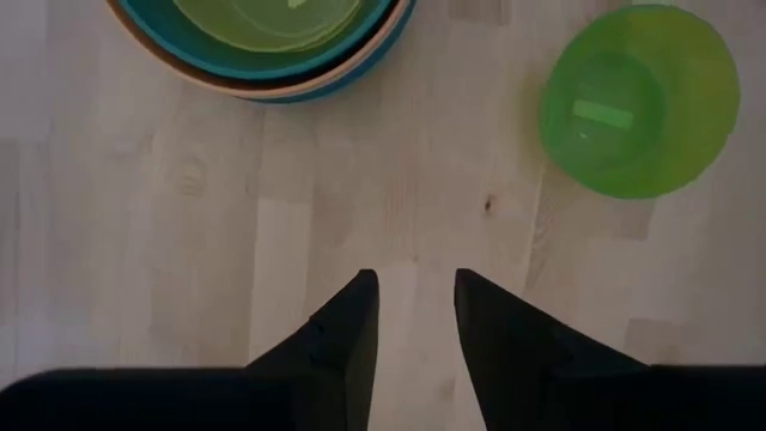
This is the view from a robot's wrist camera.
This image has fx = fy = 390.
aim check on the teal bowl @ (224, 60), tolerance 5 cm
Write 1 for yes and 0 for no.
0
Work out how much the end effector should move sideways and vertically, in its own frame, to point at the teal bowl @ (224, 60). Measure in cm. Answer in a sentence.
It's 9.5 cm left and 6.4 cm up.
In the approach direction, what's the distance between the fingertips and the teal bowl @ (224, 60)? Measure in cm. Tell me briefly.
Roughly 12.0 cm ahead of the tips.
